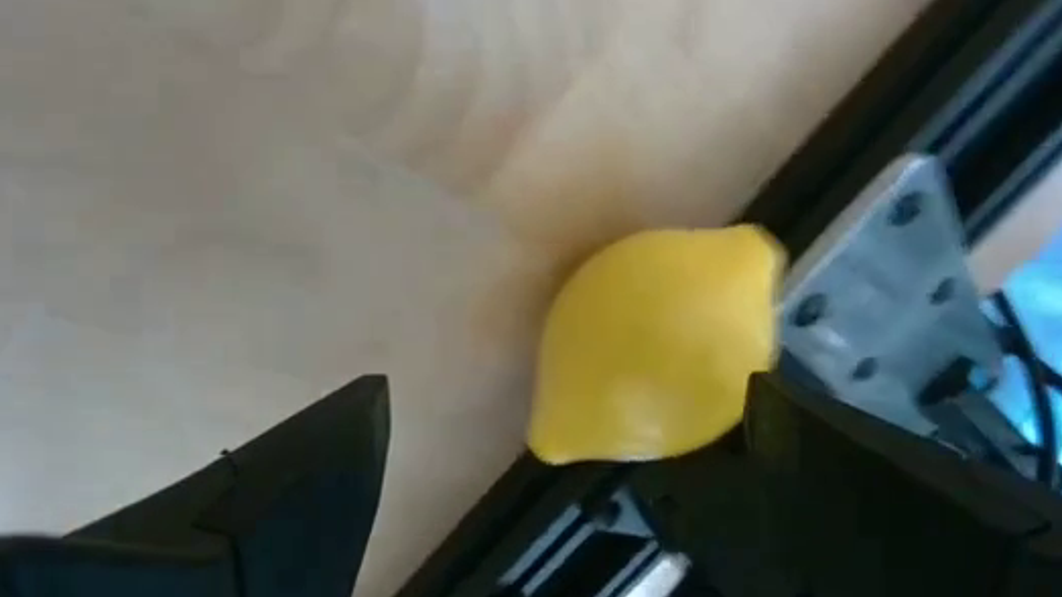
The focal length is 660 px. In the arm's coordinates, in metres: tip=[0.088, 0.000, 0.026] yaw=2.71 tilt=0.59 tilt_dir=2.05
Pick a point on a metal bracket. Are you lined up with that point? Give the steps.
Metal bracket: at (880, 315)
Spot straight below the gripper: (468, 273)
Error right in the image ~ 0.104 m
Error up in the image ~ -0.032 m
Image right, in the arm's axes = (cos(yaw), sin(yaw)) = (cos(2.71), sin(2.71)) = (-0.908, 0.418)
Image up, in the arm's axes = (-sin(yaw), cos(yaw)) = (-0.418, -0.908)
Move = error right * image right + error up * image up = 0.104 * (-0.908, 0.418) + (-0.032) * (-0.418, -0.908) = (-0.081, 0.073) m
Target = tip + move = (0.088, 0.000) + (-0.081, 0.073) = (0.007, 0.073) m
Distance to move = sqrt((-0.081)**2 + 0.073**2) = 0.109 m
Lined up (within 0.02 m)? 0.109 >= 0.02, so no
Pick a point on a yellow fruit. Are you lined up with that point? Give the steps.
Yellow fruit: at (658, 325)
Spot straight below the gripper: (468, 273)
Error right in the image ~ 0.026 m
Error up in the image ~ -0.002 m
Image right, in the arm's axes = (cos(yaw), sin(yaw)) = (cos(2.71), sin(2.71)) = (-0.908, 0.418)
Image up, in the arm's axes = (-sin(yaw), cos(yaw)) = (-0.418, -0.908)
Move = error right * image right + error up * image up = 0.026 * (-0.908, 0.418) + (-0.002) * (-0.418, -0.908) = (-0.023, 0.013) m
Target = tip + move = (0.088, 0.000) + (-0.023, 0.013) = (0.065, 0.013) m
Distance to move = sqrt((-0.023)**2 + 0.013**2) = 0.026 m
Lined up (within 0.02 m)? 0.026 >= 0.02, so no
